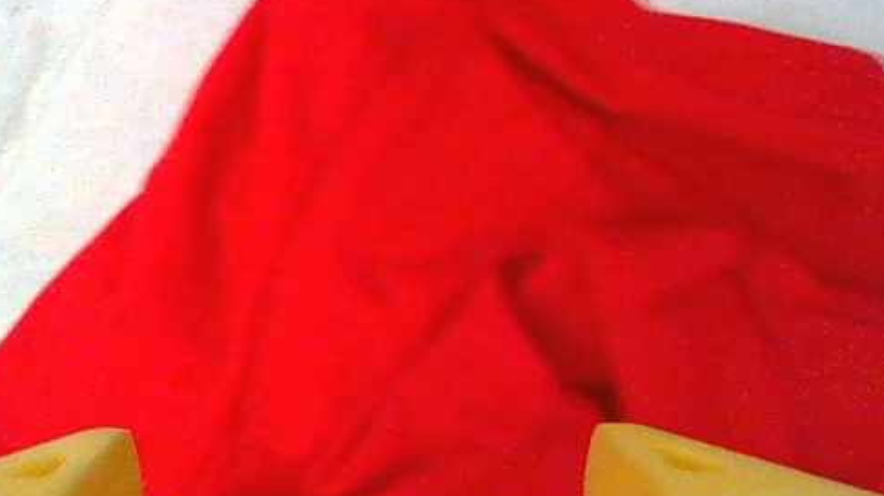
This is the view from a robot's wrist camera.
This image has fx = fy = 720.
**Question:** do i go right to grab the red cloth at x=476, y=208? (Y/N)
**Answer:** Y

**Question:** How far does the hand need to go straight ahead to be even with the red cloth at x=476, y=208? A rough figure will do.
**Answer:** 0.14 metres

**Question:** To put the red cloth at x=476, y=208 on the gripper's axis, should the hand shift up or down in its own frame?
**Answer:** down

